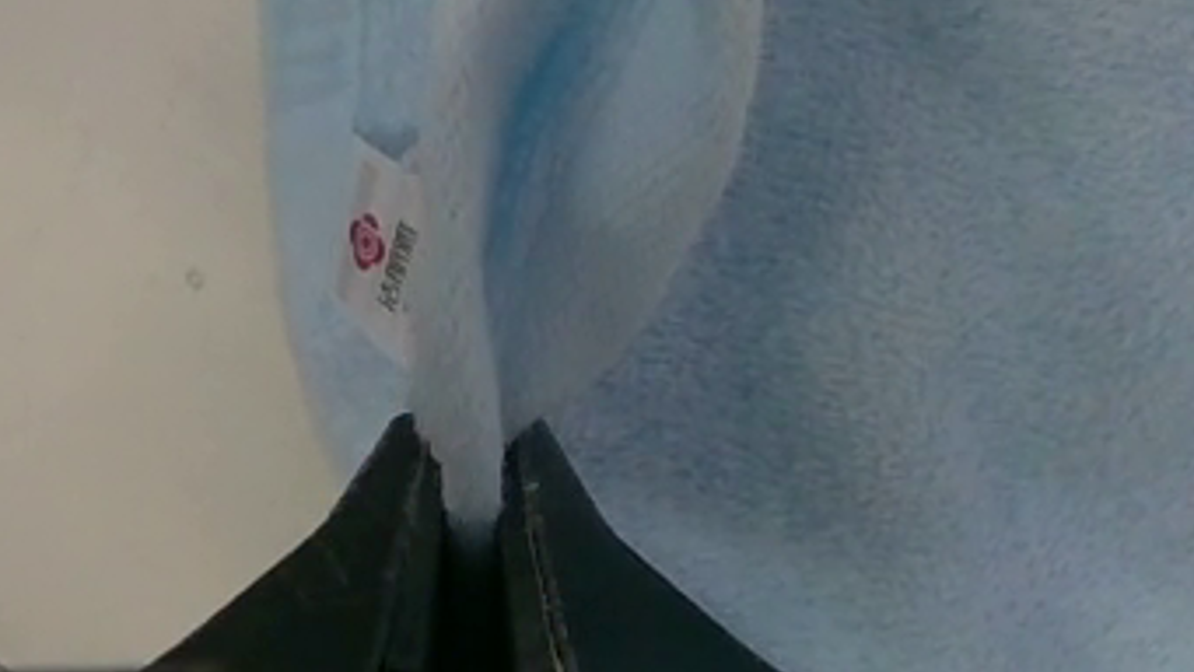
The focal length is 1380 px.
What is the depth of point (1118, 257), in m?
0.187
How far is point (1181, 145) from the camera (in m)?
0.180
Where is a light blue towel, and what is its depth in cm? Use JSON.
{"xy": [992, 134], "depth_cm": 18.7}
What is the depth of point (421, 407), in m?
0.129
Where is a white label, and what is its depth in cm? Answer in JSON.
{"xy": [376, 257], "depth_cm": 23.9}
